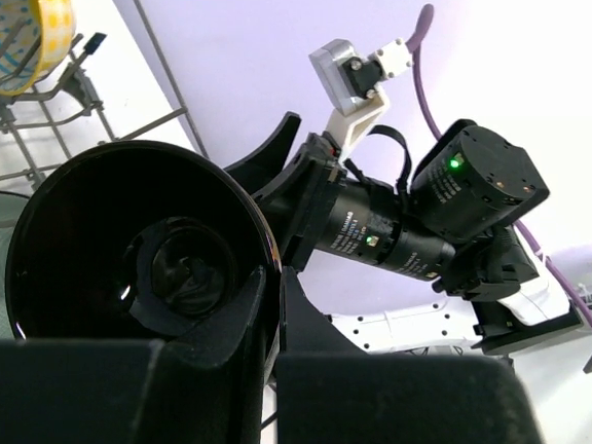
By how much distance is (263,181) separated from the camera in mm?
313

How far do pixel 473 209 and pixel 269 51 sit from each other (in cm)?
52.5

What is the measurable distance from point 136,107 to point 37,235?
1.560 feet

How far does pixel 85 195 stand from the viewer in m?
0.16

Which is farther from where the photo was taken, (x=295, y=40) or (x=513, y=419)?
(x=295, y=40)

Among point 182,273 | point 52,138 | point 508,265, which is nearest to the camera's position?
point 182,273

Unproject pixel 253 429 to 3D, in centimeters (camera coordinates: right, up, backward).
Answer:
(-0.8, -3.8, -7.2)

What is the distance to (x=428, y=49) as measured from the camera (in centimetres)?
62.1

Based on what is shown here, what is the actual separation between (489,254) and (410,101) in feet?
1.43

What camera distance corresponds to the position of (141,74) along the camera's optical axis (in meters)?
0.62

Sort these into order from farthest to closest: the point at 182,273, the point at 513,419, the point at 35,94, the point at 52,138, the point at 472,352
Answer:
the point at 472,352 > the point at 52,138 > the point at 35,94 > the point at 182,273 > the point at 513,419

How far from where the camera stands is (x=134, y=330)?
0.599 feet

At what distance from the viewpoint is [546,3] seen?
21.25 inches

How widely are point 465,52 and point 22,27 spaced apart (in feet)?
1.90

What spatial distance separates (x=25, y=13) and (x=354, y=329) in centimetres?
45.6

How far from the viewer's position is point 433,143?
68.4 cm

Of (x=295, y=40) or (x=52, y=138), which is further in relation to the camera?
(x=295, y=40)

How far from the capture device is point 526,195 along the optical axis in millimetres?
231

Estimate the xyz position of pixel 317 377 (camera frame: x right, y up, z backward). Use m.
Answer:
(0.002, -0.012, -0.032)

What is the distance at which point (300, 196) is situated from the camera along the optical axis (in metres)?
0.23

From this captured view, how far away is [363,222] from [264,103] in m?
0.49

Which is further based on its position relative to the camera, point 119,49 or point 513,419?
point 119,49

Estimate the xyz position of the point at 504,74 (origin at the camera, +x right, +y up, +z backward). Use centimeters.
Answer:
(31.6, 22.4, -61.2)
